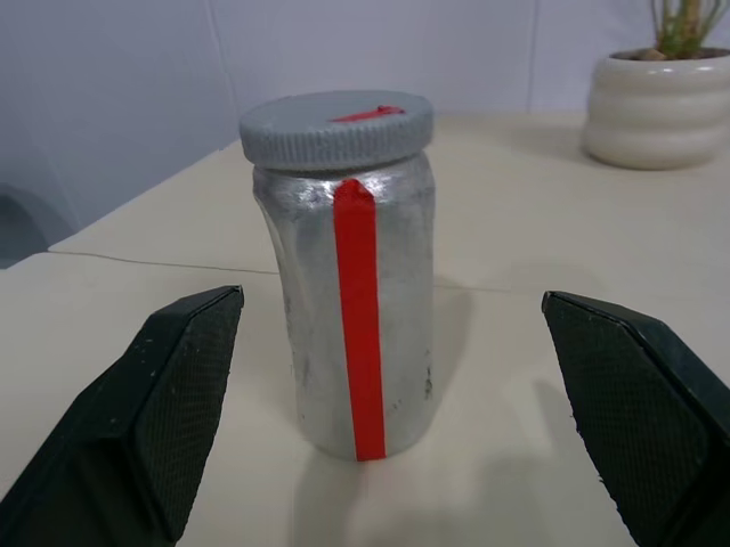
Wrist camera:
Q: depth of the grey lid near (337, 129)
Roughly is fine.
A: Around 0.10 m.
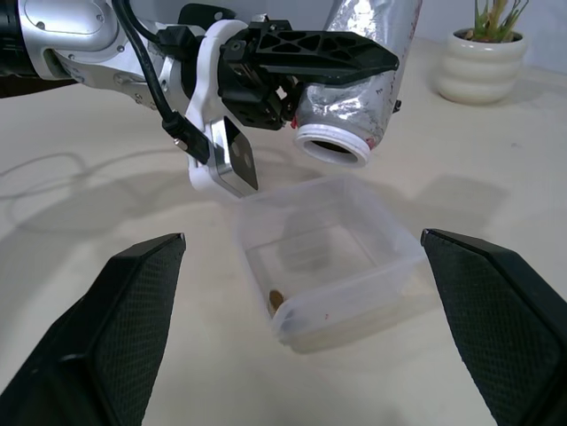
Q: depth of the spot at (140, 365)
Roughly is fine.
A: Around 0.07 m.
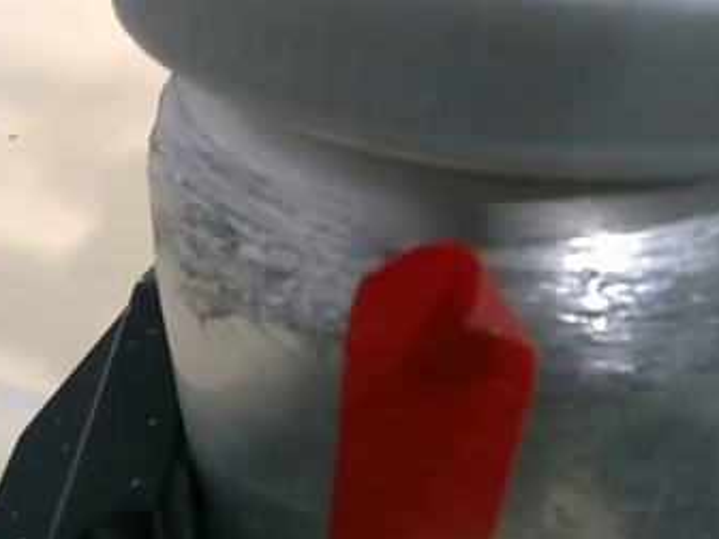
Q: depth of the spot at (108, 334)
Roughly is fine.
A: Around 0.07 m.
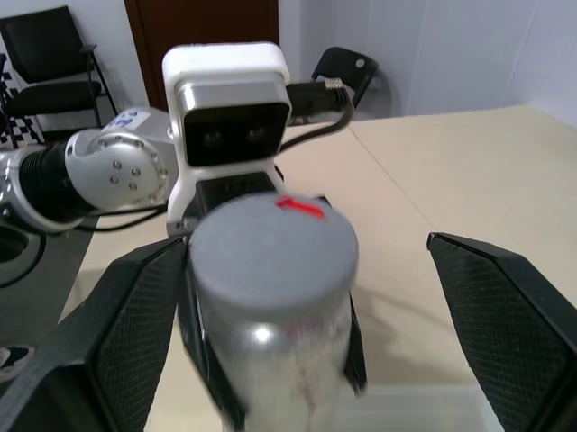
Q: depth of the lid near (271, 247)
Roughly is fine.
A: Around 0.09 m.
